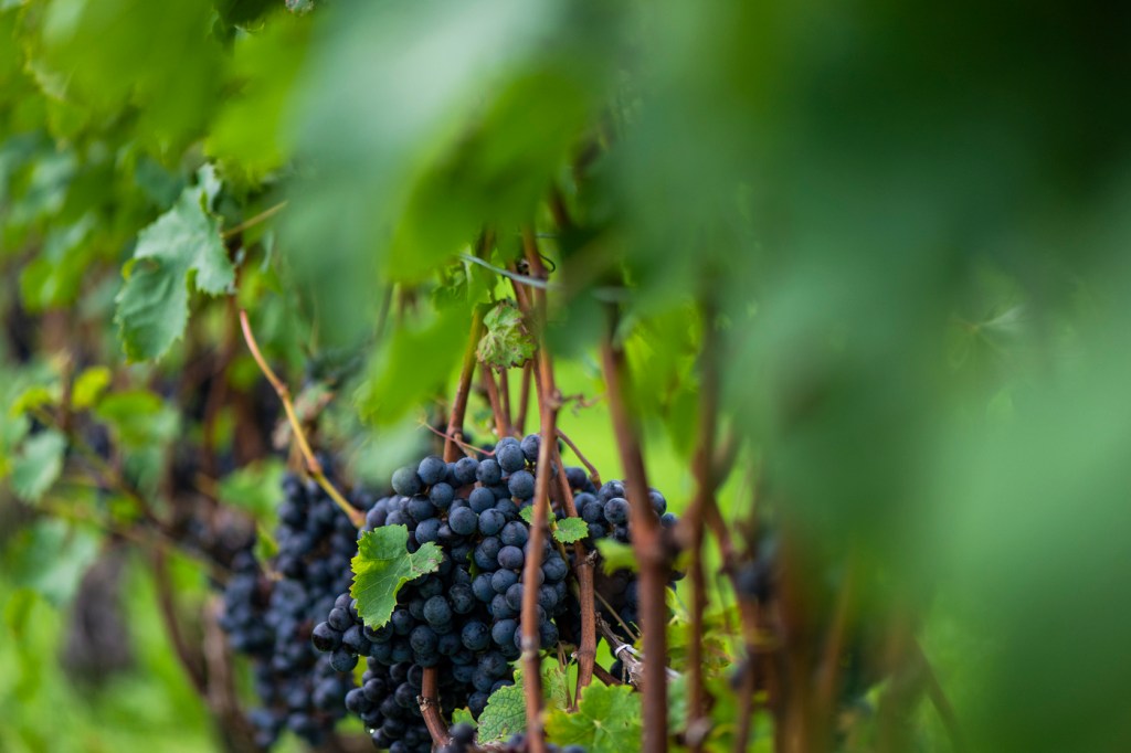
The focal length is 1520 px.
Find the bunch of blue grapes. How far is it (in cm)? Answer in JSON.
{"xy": [471, 586], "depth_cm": 70.5}
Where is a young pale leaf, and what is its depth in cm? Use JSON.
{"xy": [171, 273], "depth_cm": 90.0}
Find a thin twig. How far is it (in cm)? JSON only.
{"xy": [582, 584], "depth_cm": 69.9}
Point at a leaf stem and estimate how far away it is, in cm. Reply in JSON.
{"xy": [296, 426], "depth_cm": 89.9}
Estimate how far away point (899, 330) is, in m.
0.406
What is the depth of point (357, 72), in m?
0.425
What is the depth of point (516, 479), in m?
0.705
